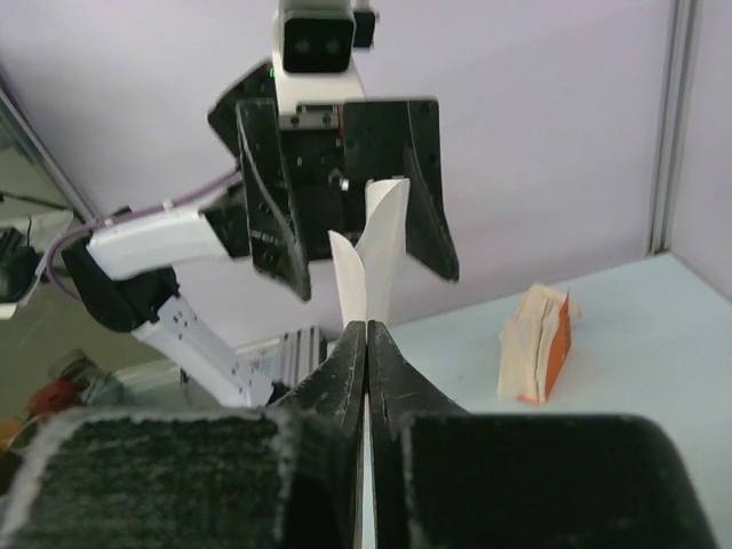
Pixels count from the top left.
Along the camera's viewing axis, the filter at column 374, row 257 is 0.164 m out.
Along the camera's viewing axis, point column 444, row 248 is 0.244 m out.
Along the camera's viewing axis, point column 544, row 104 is 0.757 m out.
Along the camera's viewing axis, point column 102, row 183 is 0.762 m out.
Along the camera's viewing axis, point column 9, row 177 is 0.734 m out.
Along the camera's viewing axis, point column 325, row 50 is 0.274 m out.
